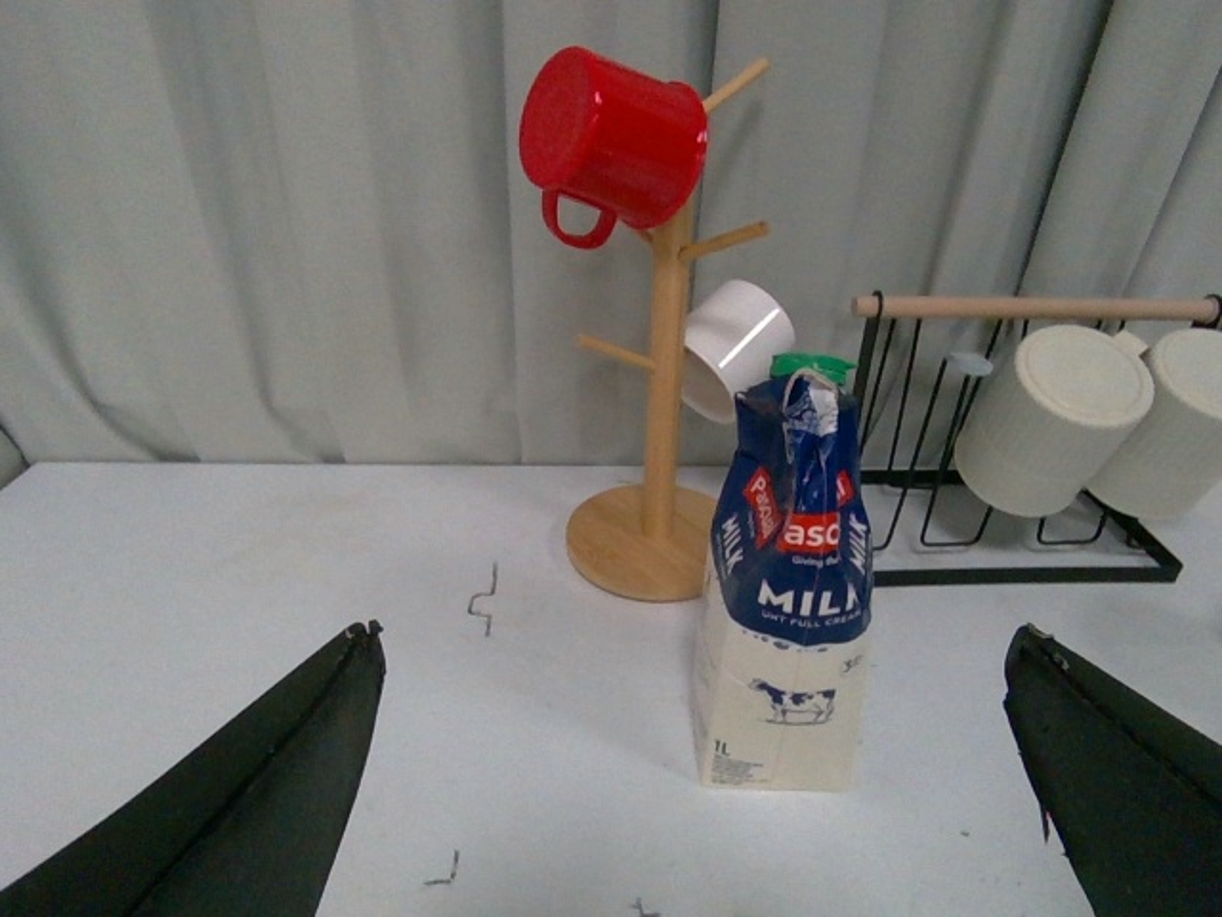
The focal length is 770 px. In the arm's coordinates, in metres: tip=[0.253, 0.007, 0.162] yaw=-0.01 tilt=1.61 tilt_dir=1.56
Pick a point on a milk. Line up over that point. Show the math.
Milk: pixel (787, 612)
Spot straight below the gripper: below the image
Gap right in the image ≈ 0.064 m
Gap up in the image ≈ 0.156 m
Image right, in the arm's axes = (cos(yaw), sin(yaw)) = (cos(-0.01), sin(-0.01)) = (1.000, -0.010)
Image up, in the arm's axes = (-sin(yaw), cos(yaw)) = (0.010, 1.000)
Move = gap right × image right + gap up × image up = 0.064 × (1.000, -0.010) + 0.156 × (0.010, 1.000) = (0.066, 0.155) m
New position = tip + move = (0.253, 0.007) + (0.066, 0.155) = (0.319, 0.162) m
Length of the move = √(0.066² + 0.155²) = 0.168 m
Lined up before moving (within 0.02 m)? 0.168 ≥ 0.02, so no
